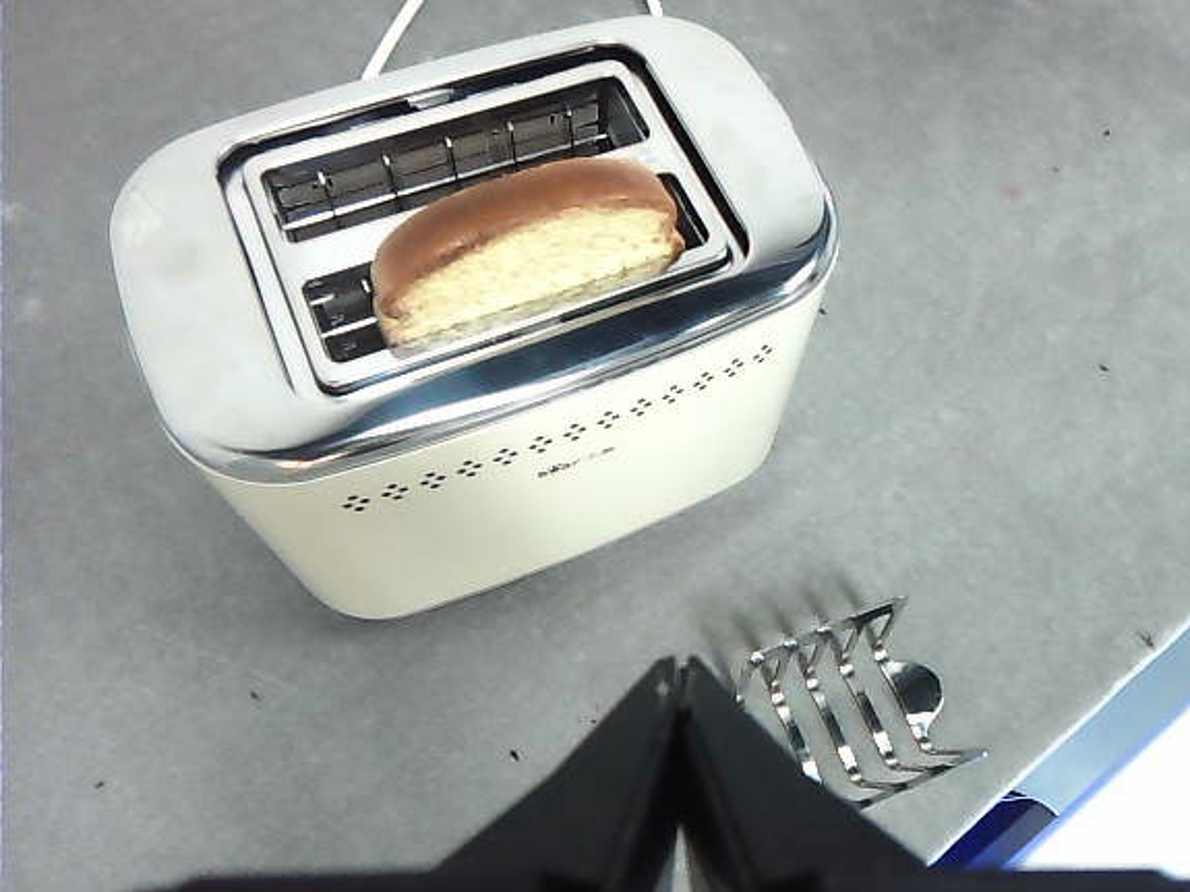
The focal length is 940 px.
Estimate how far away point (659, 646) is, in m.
0.462
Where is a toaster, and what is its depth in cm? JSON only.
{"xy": [410, 477], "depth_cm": 32.3}
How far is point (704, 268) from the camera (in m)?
0.334
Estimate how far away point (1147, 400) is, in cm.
53.7
